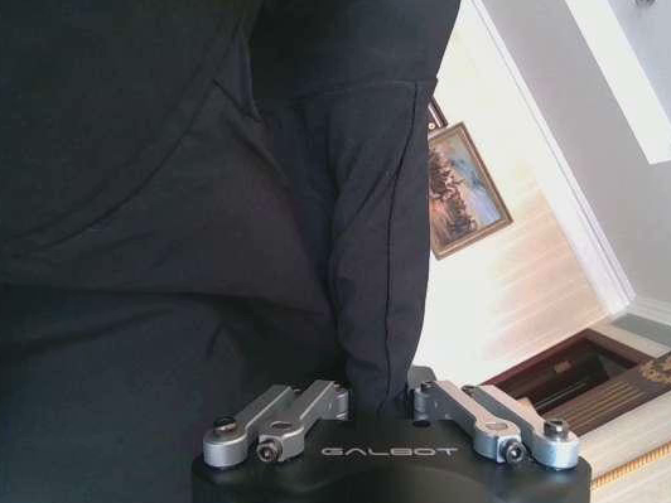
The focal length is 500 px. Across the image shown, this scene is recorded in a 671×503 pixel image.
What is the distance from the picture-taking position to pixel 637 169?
2.718m

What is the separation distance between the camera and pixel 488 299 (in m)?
3.628

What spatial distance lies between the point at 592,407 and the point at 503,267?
1273 mm

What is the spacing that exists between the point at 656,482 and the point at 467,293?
6.157 ft

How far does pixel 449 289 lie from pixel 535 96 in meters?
1.496

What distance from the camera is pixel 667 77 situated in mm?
2322

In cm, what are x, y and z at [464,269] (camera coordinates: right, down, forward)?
(95.7, 13.1, 363.0)

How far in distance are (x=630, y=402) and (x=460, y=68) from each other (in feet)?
8.033

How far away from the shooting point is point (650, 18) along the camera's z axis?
87.99 inches

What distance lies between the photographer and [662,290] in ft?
10.295

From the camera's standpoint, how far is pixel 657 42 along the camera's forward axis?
2.266 metres

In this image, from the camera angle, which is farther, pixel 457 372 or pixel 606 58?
pixel 457 372

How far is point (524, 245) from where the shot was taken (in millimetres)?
3594

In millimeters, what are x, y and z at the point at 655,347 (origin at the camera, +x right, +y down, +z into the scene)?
(1893, 568, 2837)

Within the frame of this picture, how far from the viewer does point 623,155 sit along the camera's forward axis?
2.768 meters

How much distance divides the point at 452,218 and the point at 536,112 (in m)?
0.960

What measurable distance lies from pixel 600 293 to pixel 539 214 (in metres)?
0.743

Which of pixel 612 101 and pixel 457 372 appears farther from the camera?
pixel 457 372

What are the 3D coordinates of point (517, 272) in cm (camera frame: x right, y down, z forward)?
(134.7, 15.9, 360.6)

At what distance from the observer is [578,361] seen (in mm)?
3452
